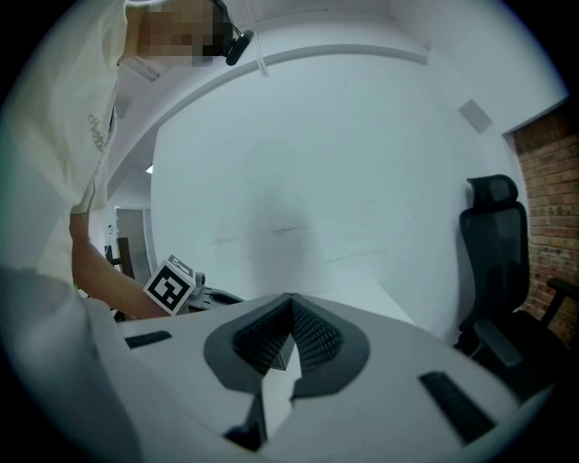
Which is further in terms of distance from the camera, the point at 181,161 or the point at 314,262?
the point at 181,161

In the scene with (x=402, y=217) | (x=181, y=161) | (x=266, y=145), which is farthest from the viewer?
(x=181, y=161)

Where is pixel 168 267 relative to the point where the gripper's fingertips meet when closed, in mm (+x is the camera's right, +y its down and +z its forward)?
(-178, 3, 58)

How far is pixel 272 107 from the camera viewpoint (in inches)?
21.72

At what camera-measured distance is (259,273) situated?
592 mm

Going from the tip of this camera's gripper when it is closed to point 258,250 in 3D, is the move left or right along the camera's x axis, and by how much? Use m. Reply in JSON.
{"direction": "left", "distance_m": 0.133}

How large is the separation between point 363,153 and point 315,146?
0.204 metres

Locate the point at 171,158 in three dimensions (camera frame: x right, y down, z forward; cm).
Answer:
(-81.7, -49.4, 70.1)

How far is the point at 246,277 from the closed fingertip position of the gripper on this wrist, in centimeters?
56.3

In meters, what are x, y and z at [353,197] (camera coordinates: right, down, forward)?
(0.248, -0.130, 0.504)

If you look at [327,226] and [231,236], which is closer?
[327,226]

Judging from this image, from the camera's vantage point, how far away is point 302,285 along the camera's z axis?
0.554 meters

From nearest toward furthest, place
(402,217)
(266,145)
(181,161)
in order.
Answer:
(402,217) < (266,145) < (181,161)

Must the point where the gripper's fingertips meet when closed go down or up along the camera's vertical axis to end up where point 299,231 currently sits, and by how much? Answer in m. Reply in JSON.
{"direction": "up", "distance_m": 0.051}

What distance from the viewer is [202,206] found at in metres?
0.645

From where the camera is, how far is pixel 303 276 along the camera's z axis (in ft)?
1.813

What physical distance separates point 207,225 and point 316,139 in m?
0.660

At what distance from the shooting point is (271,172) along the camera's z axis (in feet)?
1.851

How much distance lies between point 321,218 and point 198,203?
63.5 cm

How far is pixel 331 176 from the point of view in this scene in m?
0.517

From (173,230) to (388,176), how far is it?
117.8 cm

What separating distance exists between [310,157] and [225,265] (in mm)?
632

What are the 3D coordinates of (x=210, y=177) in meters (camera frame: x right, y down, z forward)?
(-0.416, -0.276, 0.630)

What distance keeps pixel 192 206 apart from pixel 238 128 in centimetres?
48.7

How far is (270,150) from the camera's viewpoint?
0.562 m

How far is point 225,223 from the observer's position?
0.618m
